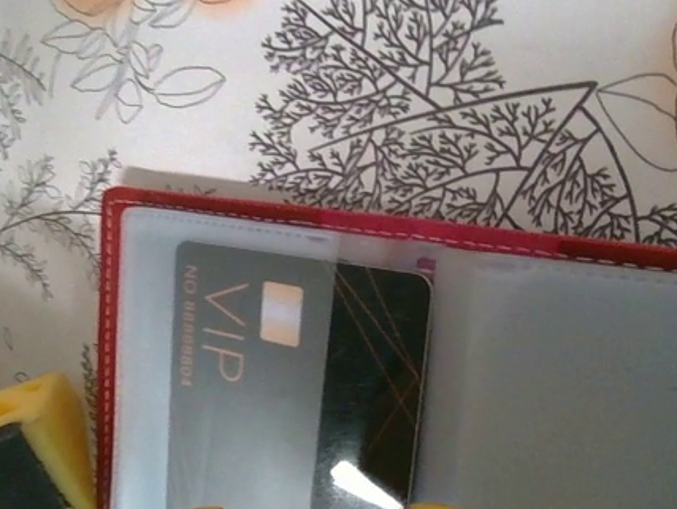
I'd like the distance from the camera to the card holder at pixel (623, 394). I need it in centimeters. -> 9 centimeters
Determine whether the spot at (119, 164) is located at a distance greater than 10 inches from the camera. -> no
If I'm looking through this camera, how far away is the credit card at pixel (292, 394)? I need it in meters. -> 0.12 meters
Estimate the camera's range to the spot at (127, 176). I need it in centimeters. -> 15 centimeters
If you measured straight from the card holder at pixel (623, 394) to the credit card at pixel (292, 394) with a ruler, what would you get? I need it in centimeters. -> 6 centimeters
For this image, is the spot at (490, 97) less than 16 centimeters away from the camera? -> yes
